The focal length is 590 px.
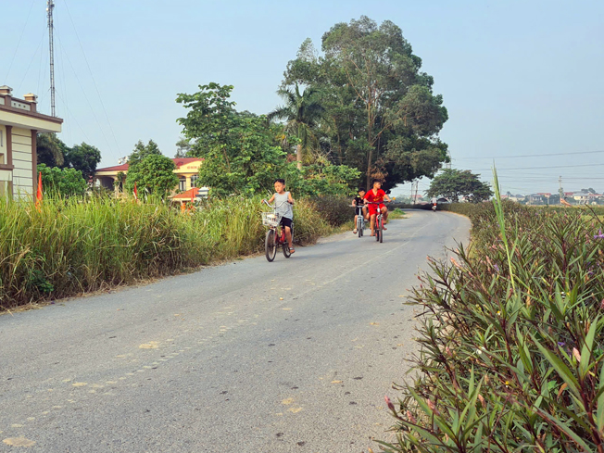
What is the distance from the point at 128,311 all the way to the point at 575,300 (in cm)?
575

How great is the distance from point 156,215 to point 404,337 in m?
6.06

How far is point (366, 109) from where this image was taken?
58.7 meters

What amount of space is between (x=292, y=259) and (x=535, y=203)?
17.4 feet

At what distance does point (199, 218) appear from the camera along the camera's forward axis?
49.5 ft

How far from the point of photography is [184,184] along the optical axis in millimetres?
76414

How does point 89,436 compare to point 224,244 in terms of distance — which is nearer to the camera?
point 89,436

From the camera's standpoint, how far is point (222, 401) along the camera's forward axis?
3965 millimetres

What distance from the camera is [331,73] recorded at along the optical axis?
57.6 metres

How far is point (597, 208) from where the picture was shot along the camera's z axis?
3992 millimetres

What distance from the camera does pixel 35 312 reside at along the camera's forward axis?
698 centimetres

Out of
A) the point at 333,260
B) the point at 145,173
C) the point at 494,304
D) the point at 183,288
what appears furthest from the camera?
the point at 145,173

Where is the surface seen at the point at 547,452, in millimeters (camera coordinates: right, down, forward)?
(602, 559, 1512)

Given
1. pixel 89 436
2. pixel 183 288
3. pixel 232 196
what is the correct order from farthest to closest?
pixel 232 196
pixel 183 288
pixel 89 436

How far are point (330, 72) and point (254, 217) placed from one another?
4443cm

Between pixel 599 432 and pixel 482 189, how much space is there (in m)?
82.2

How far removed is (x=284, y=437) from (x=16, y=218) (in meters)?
5.82

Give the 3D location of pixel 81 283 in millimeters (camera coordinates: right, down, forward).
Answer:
(-3248, 844, 8416)

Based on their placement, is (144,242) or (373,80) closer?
(144,242)

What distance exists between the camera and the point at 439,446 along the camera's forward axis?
5.80 feet

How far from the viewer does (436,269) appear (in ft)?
11.1

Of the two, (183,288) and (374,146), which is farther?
(374,146)

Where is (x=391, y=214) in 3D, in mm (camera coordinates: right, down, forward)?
(7605, -1036, 51585)
